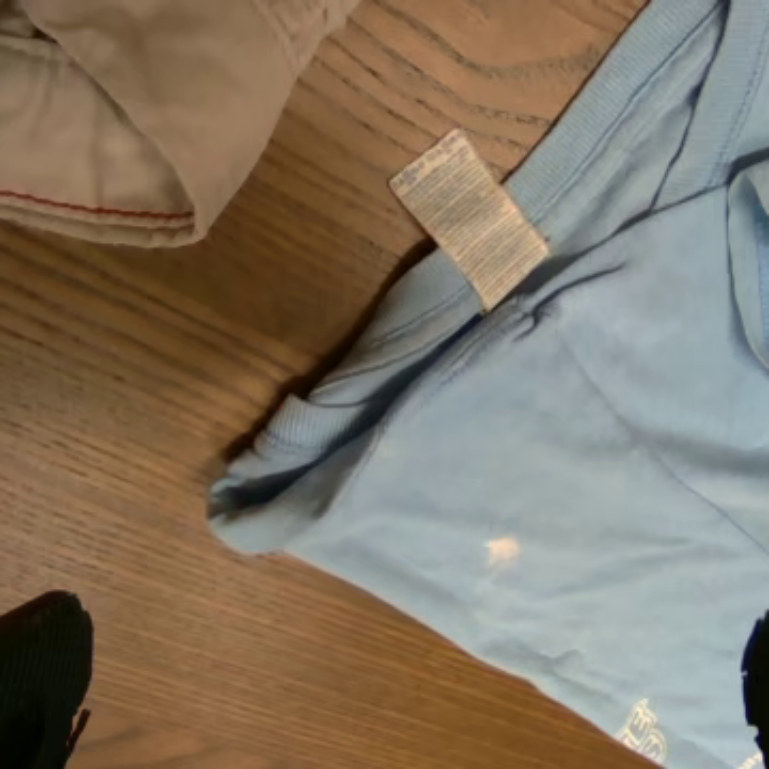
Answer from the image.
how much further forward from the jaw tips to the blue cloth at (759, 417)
152 millimetres
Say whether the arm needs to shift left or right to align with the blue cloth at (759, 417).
right
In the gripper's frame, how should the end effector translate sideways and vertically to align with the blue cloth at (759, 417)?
right: 124 millimetres, down: 49 millimetres
